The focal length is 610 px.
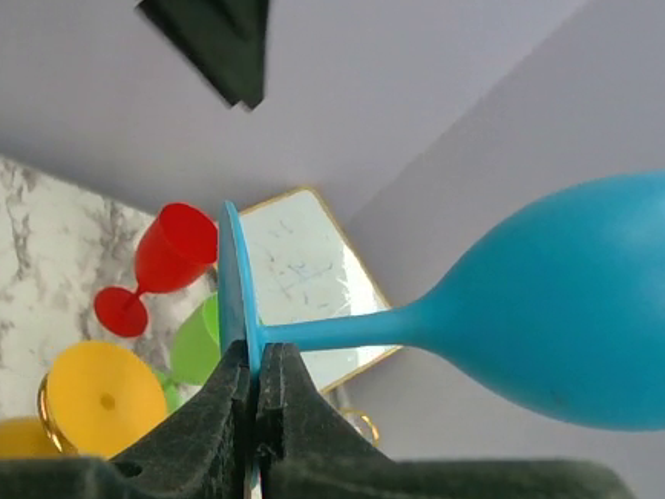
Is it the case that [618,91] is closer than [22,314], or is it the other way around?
[22,314]

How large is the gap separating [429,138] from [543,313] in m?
0.842

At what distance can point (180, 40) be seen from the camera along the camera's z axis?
0.328 meters

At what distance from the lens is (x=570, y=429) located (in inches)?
27.70

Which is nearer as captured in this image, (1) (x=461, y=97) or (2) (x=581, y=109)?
(2) (x=581, y=109)

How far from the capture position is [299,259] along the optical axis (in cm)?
92.0

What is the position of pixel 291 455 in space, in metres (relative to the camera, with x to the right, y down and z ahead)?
(-0.005, 0.027, 0.077)

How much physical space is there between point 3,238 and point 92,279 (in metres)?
0.113

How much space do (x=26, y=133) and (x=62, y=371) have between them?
57.3 centimetres

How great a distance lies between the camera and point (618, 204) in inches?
6.70

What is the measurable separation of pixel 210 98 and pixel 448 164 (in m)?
0.378

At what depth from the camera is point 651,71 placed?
0.771 metres

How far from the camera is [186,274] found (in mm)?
644

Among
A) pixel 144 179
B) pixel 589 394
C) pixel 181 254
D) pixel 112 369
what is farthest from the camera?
pixel 144 179

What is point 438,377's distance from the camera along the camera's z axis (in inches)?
33.66

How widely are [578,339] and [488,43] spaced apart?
0.785m

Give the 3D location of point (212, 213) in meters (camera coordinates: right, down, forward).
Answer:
(-0.197, -0.058, 0.976)

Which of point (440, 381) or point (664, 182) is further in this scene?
point (440, 381)

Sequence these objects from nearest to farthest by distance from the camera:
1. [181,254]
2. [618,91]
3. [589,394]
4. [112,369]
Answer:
[589,394] < [112,369] < [181,254] < [618,91]

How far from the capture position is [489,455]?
0.766 metres

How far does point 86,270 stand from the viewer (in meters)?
0.731

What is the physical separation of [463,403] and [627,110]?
16.71 inches

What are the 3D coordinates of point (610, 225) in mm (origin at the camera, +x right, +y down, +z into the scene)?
(74, -6, 166)
